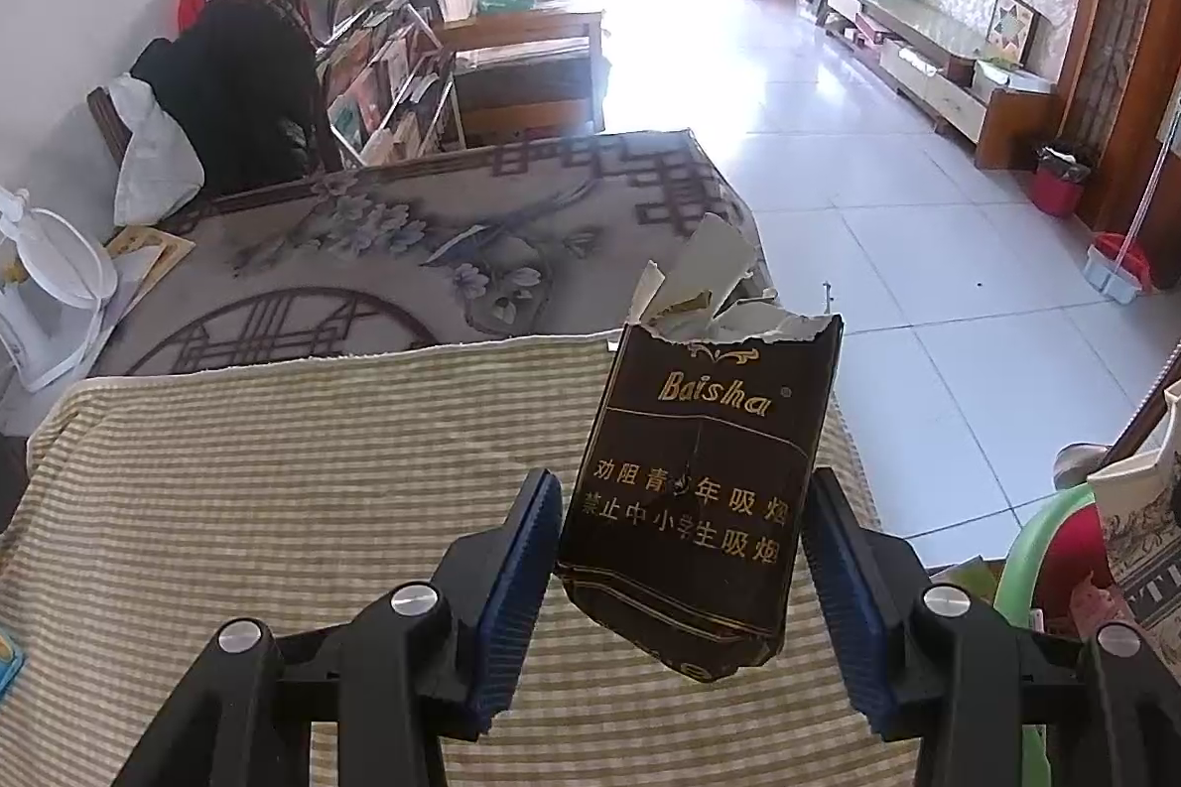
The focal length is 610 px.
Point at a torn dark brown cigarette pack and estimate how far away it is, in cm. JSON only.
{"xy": [696, 487], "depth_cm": 10.6}
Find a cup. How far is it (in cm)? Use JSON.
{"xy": [1178, 522], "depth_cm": 12.5}
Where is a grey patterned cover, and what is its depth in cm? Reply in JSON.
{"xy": [443, 253], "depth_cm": 54.7}
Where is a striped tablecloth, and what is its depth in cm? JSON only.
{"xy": [283, 460], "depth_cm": 37.0}
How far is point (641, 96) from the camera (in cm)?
268.9
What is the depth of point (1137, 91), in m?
1.621
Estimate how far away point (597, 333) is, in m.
0.472
